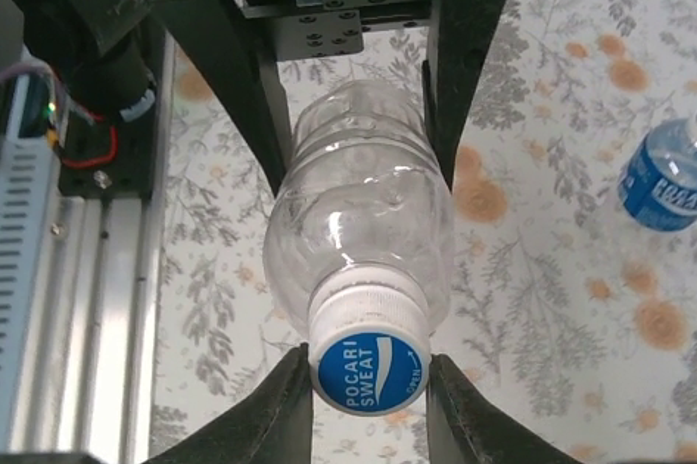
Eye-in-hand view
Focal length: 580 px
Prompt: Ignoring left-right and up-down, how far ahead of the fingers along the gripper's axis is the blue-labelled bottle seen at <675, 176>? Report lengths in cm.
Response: The approach depth from the fingertips to the blue-labelled bottle seen at <675, 176> is about 20.7 cm.

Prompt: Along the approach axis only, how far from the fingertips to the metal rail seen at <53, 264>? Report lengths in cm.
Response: Ignoring sideways offset, the metal rail seen at <53, 264> is ahead of the fingertips along the gripper's pointing direction by 20.8 cm.

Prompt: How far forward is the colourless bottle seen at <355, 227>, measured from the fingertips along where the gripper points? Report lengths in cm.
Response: Along where the gripper points, the separation between its tips and the colourless bottle seen at <355, 227> is 3.3 cm.

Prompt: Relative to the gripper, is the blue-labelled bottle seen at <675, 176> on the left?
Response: no

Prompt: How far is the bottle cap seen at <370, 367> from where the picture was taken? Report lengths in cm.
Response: From the lens, the bottle cap seen at <370, 367> is about 13.6 cm away.

